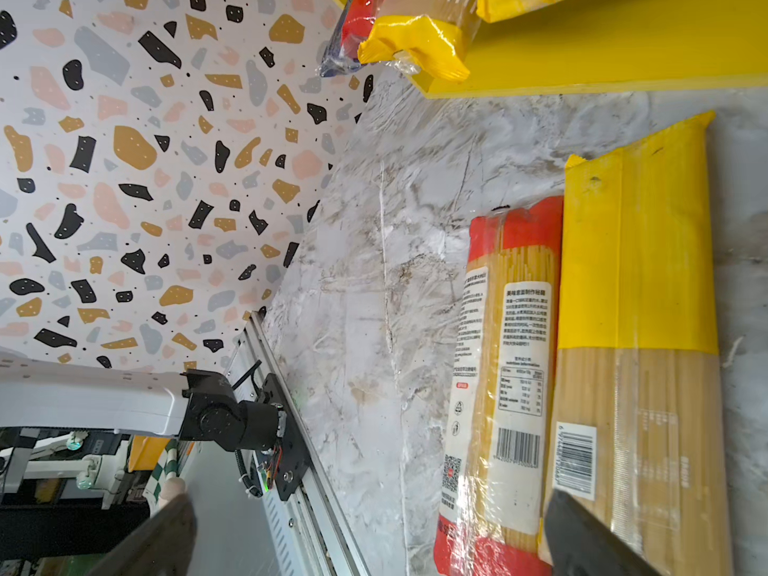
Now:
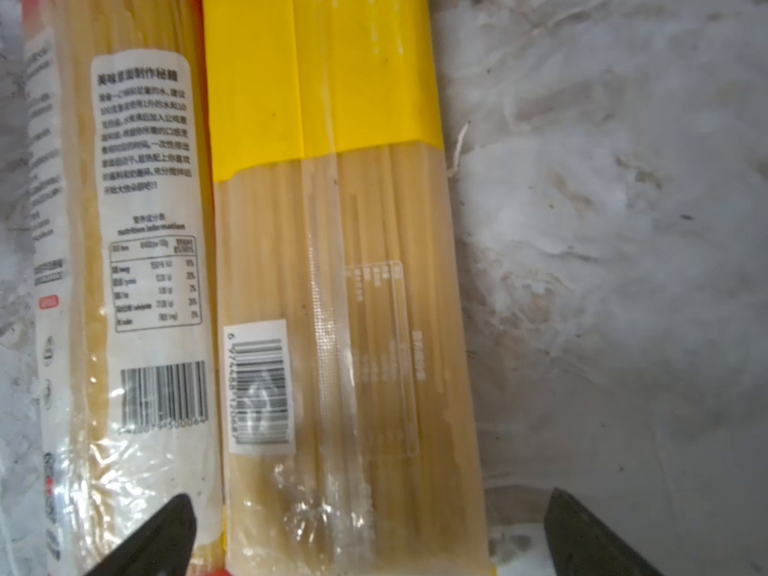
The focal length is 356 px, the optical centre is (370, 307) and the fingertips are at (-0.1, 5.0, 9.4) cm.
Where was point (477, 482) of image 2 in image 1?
[727, 571]
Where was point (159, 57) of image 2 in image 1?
[537, 284]
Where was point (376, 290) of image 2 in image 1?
[657, 426]
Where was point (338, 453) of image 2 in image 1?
[621, 510]
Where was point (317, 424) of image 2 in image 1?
[609, 489]
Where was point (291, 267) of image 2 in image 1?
[602, 401]
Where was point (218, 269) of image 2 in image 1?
[556, 391]
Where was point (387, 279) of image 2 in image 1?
[665, 422]
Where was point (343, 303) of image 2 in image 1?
[634, 428]
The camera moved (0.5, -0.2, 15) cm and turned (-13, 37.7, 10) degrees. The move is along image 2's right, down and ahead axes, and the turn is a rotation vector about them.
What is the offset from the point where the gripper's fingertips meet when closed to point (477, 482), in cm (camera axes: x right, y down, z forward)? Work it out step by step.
Match in image 1: (727, 571)
Lens distortion: small, but non-square pixels can throw off triangulation
Depth by eye ≈ 10.9 cm
Right of the camera ≈ 3.3 cm
Down from the camera ≈ 5.0 cm
From the fingertips = (right, down, depth) - fingertips = (3.3, 5.0, 10.9) - (-0.1, 5.0, 9.4) = (3.4, 0.0, 1.5) cm
Would the fingertips close on that exact spot? maybe
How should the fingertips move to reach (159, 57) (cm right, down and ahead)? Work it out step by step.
Match in image 1: (537, 284)
Lens distortion: small
Corrected for the turn = (537, 284) rotated by (13, -37.7, -10) degrees = (279, 195)
Parallax in y = 195 - 57 = 138 px
Pixels from centre = 195 - 307 = -112 px
Depth = (focal length * move down - pixels from centre * move ahead) / parallax = (356 * (-0.2) - (-112) * 15) / 138 = (-71.2 - (-1680)) / 138 = 1608.8 / 138 = 11.7 cm
Right of the camera ≈ -6.9 cm
Down from the camera ≈ -7.7 cm
From the fingertips = (right, down, depth) - fingertips = (-6.9, -7.7, 11.7) - (-0.1, 5.0, 9.4) = (-6.8, -12.7, 2.3) cm
Would the fingertips close on that exact spot? no
